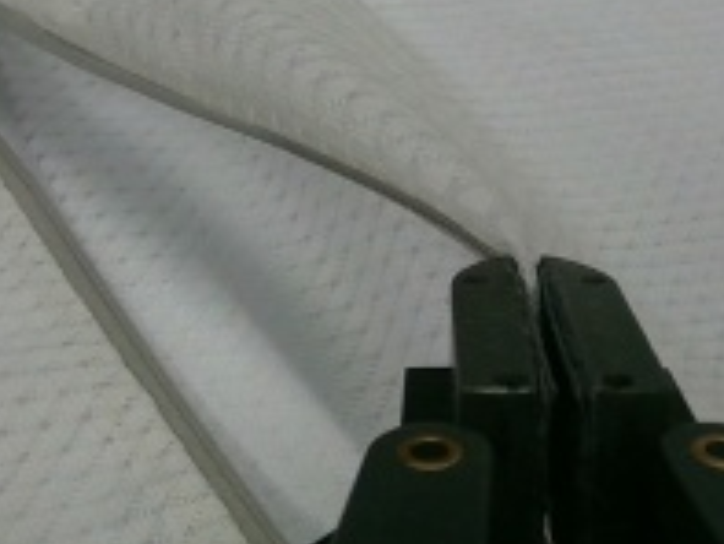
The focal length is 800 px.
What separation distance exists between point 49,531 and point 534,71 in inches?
6.16

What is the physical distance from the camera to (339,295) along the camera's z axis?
0.175 meters

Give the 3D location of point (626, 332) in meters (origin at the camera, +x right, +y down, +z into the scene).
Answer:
(0.029, 0.007, 0.084)

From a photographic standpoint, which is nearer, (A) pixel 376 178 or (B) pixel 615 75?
(A) pixel 376 178

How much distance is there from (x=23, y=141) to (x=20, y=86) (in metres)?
0.017

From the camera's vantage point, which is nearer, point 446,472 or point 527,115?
point 446,472

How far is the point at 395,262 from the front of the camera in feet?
0.574

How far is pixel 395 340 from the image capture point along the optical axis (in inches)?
6.58

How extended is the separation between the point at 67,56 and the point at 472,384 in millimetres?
171

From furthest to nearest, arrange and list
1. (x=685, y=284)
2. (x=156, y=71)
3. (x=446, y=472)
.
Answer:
(x=156, y=71) > (x=685, y=284) > (x=446, y=472)

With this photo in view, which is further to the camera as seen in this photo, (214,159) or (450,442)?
(214,159)

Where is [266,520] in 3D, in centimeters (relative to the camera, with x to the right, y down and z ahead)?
(-1.7, 4.6, 15.3)

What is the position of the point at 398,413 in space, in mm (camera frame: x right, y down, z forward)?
(8, 28, 160)

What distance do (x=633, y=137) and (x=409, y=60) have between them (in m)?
0.062

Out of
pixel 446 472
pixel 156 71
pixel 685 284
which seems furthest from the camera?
pixel 156 71

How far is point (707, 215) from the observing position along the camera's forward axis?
18.6cm

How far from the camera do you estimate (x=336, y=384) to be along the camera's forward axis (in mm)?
165

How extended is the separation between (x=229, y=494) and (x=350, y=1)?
5.46 inches

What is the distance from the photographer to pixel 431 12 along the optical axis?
22.4cm

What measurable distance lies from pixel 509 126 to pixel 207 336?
9.1 cm

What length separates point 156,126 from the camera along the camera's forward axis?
0.203 meters

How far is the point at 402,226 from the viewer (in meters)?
0.178

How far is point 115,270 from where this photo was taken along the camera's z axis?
0.604 feet
